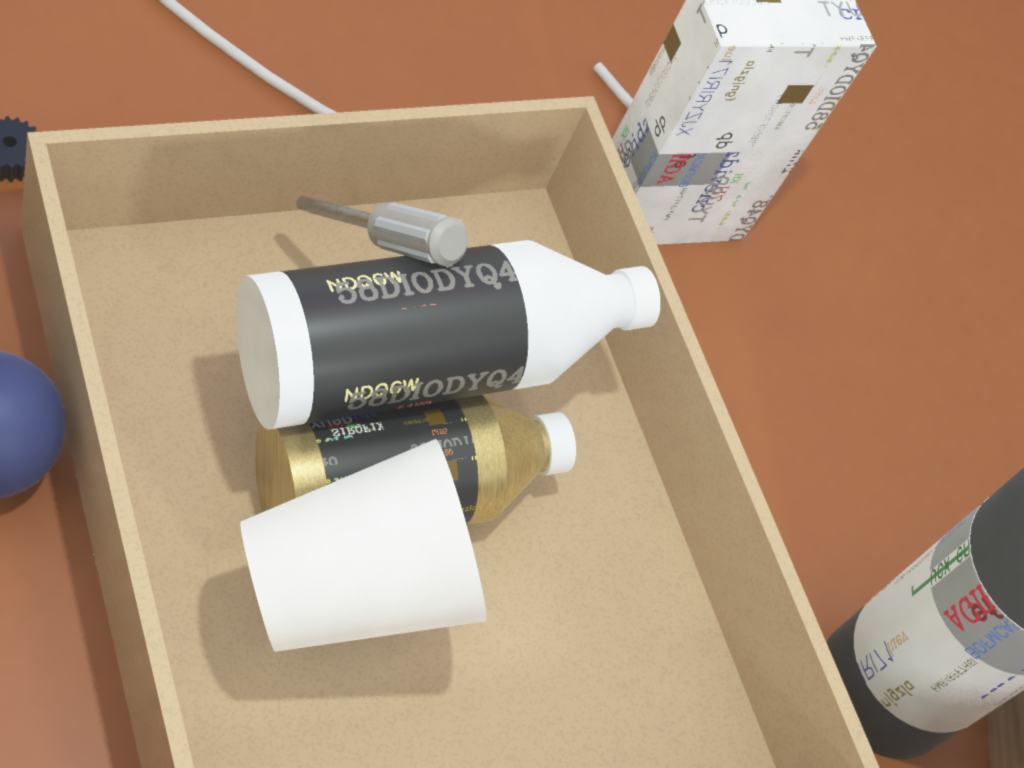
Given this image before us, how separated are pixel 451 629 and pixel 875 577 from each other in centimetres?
24.1

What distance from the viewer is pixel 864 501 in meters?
0.893

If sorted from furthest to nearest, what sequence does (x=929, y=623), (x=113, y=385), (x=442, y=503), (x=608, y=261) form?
(x=608, y=261) → (x=113, y=385) → (x=929, y=623) → (x=442, y=503)

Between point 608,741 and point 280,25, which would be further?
point 280,25

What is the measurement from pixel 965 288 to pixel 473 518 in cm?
39.2

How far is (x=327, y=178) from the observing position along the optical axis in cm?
86.2

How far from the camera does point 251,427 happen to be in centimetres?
80.2

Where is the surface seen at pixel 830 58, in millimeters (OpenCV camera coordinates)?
(162, -165, 828)

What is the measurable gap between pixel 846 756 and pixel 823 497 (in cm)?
18.7

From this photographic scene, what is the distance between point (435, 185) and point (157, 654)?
34.4 cm

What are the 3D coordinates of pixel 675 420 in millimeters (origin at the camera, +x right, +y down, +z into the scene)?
(84, 19, 835)

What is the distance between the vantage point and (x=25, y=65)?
880mm

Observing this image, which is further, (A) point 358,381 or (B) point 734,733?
(B) point 734,733

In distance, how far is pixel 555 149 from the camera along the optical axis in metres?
0.907

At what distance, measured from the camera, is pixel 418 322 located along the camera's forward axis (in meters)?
0.720

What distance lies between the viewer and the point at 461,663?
770 millimetres

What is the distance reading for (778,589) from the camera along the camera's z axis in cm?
76.7
